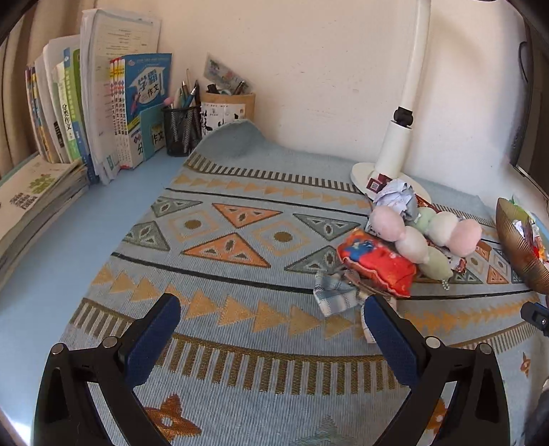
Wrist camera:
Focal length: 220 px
Of the red pouch @ [377, 265] and the checked bow @ [336, 293], the one in front from the camera's view is the checked bow.
Of the surface at [270, 56] and the patterned blue cloth @ [238, 265], the one in front from the camera's view is the patterned blue cloth @ [238, 265].
Of the surface at [278, 107] and the surface at [225, 267], the one in front from the camera's view is the surface at [225, 267].
Of the surface at [360, 150] and the surface at [186, 303], the one in front from the camera's view is the surface at [186, 303].
In this image, the depth of the surface at [354, 87] is roughly 34.1 cm.
Seen from the camera, the surface at [332, 165] lies at a depth of 40.1 cm.
The distance of the checked bow @ [336, 293] from the surface at [278, 107] is about 36.5 cm.
The vector from the patterned blue cloth @ [238, 265] to the surface at [186, 303] has a length of 6.0 cm.
